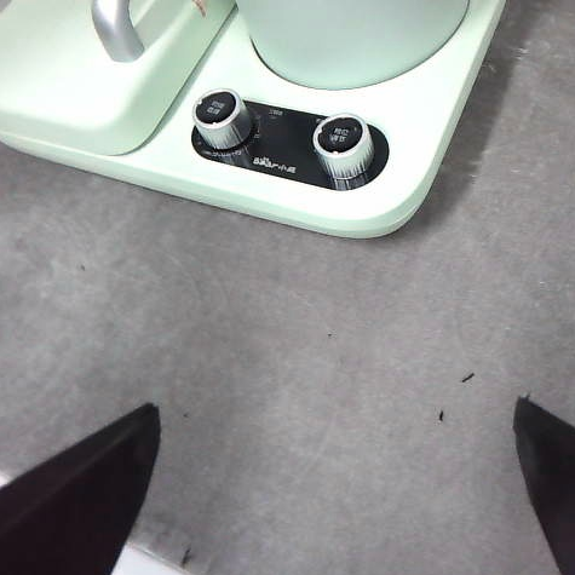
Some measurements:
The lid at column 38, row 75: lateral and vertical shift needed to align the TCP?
Left by 20.2 centimetres; up by 7.3 centimetres
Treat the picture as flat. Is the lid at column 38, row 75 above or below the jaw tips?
Above
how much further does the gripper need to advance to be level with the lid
29.5 centimetres
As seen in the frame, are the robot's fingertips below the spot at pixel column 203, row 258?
Yes
